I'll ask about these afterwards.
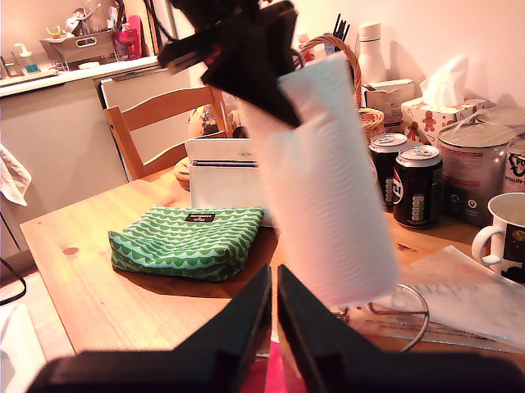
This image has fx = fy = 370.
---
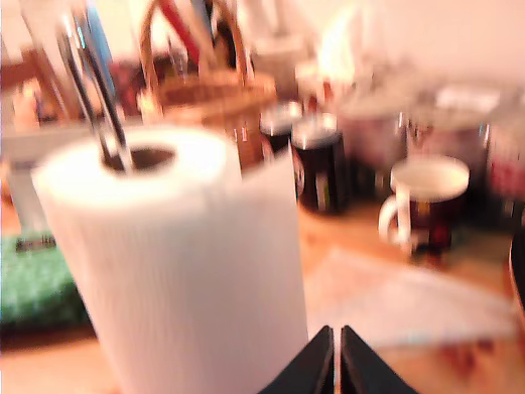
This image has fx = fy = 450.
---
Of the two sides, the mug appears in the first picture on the right.
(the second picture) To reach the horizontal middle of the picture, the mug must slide left.
